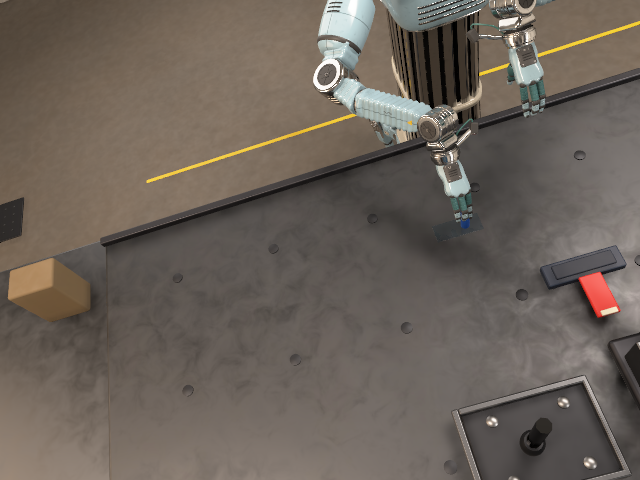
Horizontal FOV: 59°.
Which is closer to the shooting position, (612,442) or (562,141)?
(612,442)

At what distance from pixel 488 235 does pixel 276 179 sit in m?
1.474

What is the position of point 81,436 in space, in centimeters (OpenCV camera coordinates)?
(-60.4, 49.8, 142.3)

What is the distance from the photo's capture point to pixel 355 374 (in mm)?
1318

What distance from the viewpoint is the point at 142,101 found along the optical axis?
3183mm

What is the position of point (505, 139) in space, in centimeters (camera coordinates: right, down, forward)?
(50.6, -27.4, 153.2)

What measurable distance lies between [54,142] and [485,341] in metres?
2.786

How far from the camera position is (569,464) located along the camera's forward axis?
3.624 feet

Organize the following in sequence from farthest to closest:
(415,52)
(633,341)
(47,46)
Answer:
(47,46) > (415,52) > (633,341)

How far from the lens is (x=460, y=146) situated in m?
1.553

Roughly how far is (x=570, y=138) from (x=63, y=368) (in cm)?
149.6

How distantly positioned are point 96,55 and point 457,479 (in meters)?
3.283

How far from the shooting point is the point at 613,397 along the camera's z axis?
1.175 m

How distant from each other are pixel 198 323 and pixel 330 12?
863 mm

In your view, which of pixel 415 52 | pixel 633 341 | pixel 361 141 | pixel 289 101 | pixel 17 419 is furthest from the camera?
pixel 289 101

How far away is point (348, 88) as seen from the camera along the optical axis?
1362 mm

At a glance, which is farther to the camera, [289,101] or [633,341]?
[289,101]

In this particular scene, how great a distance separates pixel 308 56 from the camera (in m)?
3.059

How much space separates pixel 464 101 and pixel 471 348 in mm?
913

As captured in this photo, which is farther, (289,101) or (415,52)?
(289,101)

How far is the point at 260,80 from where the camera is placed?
3053 mm

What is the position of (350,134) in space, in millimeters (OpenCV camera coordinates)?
(149, -515, 2741)

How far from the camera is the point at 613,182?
4.603 ft
